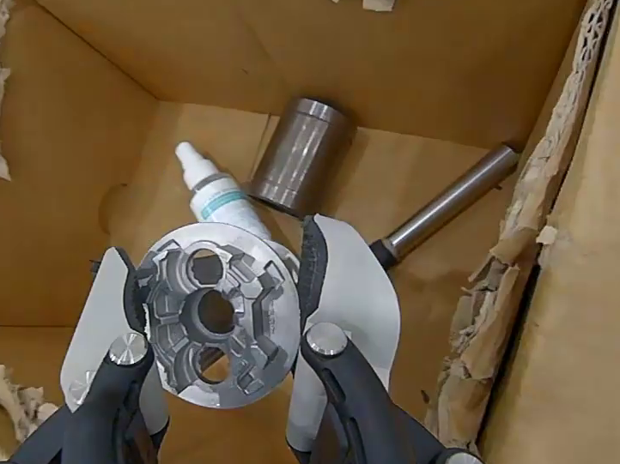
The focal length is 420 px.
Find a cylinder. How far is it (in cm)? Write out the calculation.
Pixel: (313, 135)
Opposite edges: (276, 209), (328, 105)
Apparent span = sqrt((328 - 276)^2 + (209 - 105)^2) = 116 px
Physical span ≈ 7.4 cm
Distance = focal length * physical span / apparent span = 420 * 7.4 / 116 = 26.8 cm
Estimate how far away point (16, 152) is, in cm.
28.5
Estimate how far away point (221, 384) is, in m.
0.120
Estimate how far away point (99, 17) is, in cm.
25.8
